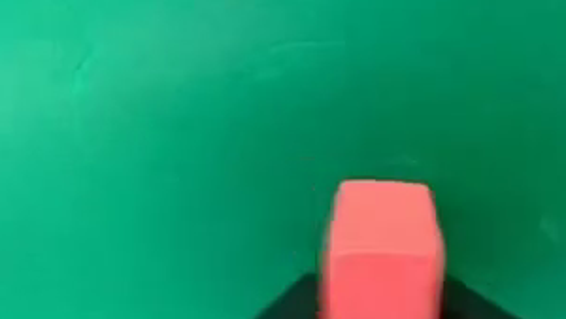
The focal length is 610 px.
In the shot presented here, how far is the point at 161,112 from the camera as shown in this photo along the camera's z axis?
0.120 metres

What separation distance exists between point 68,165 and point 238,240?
38mm

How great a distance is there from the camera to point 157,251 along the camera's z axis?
0.419 ft

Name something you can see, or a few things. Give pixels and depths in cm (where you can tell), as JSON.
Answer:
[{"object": "bare green tabletop", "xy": [89, 85], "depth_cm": 12.2}, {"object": "salmon-red block", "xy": [378, 302]}]

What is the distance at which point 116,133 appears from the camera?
123mm

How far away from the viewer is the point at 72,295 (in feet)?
0.444

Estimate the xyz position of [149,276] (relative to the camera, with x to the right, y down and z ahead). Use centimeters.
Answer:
(-2.8, 2.5, 13.0)

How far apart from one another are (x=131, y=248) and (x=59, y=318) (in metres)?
0.026

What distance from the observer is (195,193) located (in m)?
0.123

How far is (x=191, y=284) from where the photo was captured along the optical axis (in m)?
0.128

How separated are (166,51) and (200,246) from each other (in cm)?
3.9

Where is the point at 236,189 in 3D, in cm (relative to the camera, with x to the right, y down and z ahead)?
(-0.9, 0.6, 12.0)

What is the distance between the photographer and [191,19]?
0.375ft

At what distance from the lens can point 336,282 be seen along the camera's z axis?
0.264 ft
